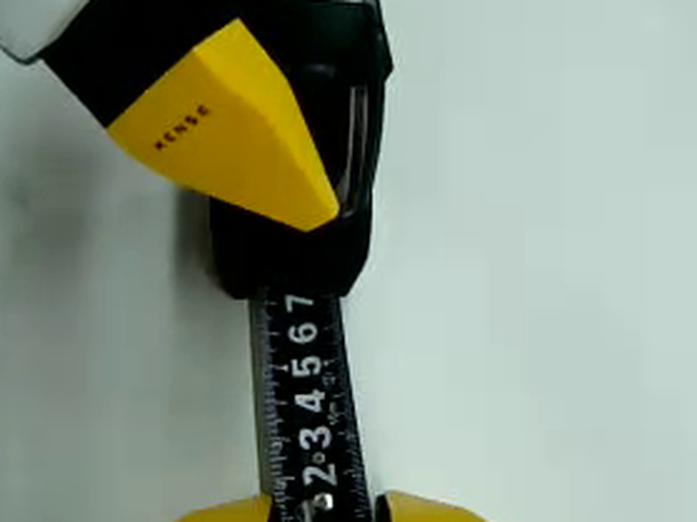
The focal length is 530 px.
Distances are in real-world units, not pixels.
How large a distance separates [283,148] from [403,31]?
0.592 ft

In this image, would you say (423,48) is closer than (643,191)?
No

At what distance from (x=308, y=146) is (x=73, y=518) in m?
0.12

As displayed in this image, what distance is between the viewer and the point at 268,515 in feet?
0.31

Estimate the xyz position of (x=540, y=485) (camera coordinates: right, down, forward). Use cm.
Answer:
(5.5, 6.4, 13.4)

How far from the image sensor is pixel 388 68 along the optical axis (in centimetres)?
12.1

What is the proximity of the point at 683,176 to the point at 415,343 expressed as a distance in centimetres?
15.9

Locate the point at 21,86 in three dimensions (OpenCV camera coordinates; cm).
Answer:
(-15.5, -8.2, 20.6)

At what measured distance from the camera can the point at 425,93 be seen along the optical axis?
0.713 feet

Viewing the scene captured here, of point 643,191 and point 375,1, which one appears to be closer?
point 375,1

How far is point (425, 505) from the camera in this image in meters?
0.10

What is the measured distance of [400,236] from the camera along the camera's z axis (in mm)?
176

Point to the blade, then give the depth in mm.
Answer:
(311, 395), 126 mm

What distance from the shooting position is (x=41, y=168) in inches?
7.08

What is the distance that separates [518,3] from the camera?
27.5 cm

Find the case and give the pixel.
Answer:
(316, 118)

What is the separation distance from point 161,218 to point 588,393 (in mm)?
151

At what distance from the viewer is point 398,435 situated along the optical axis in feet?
0.46

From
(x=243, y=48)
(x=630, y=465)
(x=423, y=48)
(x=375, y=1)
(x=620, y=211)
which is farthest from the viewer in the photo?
(x=423, y=48)
